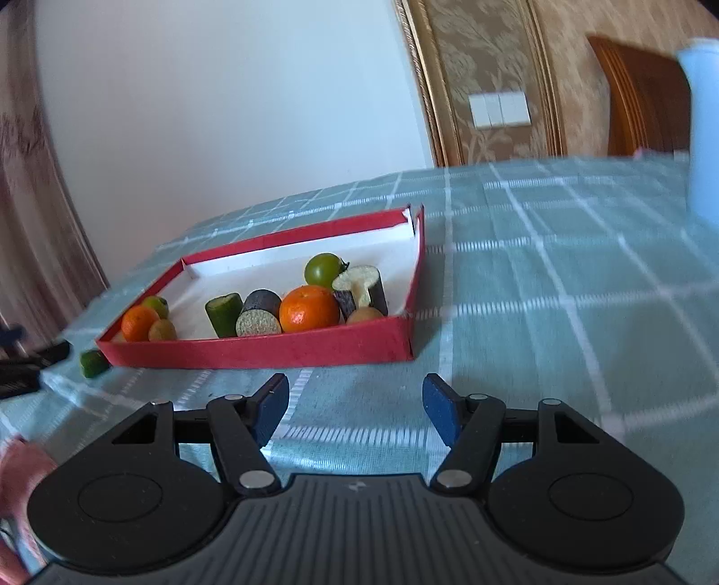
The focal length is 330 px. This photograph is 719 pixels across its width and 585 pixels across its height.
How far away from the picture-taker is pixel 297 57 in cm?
73.3

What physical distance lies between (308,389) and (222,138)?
2.943 ft

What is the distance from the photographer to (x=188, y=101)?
30.41 inches

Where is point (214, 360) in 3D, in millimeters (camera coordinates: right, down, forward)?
(-106, 44, 232)

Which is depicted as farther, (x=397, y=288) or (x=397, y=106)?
(x=397, y=106)

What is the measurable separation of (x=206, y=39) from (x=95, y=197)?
65.3cm

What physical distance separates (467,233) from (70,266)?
128.6cm

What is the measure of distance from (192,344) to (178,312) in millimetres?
150

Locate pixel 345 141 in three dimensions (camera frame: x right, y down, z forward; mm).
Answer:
(-32, -442, 860)

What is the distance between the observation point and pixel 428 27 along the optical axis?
621 mm

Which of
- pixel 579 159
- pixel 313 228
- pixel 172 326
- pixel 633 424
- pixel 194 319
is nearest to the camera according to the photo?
pixel 633 424

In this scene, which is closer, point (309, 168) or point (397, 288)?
point (397, 288)

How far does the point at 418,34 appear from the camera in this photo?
63.1cm

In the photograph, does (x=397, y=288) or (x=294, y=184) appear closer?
(x=397, y=288)

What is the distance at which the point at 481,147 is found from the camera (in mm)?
791

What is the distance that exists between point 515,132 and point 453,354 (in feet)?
2.765

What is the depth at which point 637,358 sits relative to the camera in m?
0.144

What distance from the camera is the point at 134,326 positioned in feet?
0.894

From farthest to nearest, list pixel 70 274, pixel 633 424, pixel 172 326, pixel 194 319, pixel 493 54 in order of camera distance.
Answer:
pixel 70 274, pixel 493 54, pixel 194 319, pixel 172 326, pixel 633 424

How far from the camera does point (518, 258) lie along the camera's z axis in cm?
26.7

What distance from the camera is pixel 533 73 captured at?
67.5cm

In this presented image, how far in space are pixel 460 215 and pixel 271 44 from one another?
0.775m

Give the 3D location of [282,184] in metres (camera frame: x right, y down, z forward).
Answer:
(-0.213, -0.335, 0.914)
